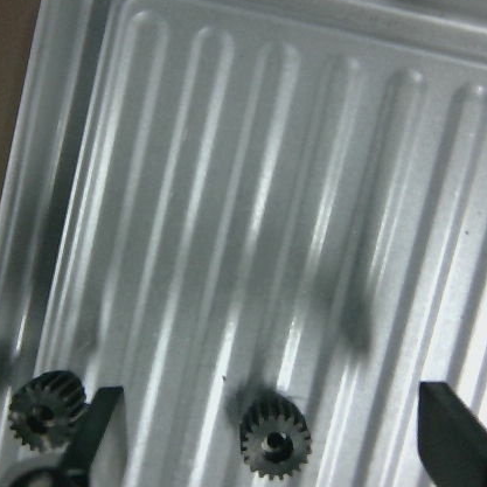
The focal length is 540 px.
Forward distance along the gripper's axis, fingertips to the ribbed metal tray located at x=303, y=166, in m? 0.012 meters in the pointing direction.
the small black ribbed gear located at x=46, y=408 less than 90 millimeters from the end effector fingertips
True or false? True.
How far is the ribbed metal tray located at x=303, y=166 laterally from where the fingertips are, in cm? 1.1 centimeters to the right or so.
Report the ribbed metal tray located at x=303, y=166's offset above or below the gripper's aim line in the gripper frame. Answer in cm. You'd move 7.1 centimeters up.
